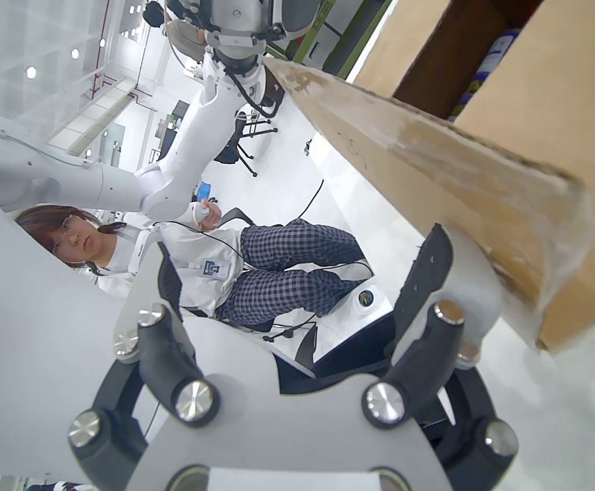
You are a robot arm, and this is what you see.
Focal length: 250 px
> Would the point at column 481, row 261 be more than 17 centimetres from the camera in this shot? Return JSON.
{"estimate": false}
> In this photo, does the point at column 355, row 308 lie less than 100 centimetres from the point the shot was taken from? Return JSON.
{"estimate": true}
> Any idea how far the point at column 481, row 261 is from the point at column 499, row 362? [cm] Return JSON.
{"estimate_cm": 24.8}
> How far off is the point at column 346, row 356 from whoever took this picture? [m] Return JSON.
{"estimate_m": 0.765}
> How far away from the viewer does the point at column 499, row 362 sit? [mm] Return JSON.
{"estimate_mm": 246}
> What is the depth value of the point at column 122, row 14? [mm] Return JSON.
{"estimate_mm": 4677}
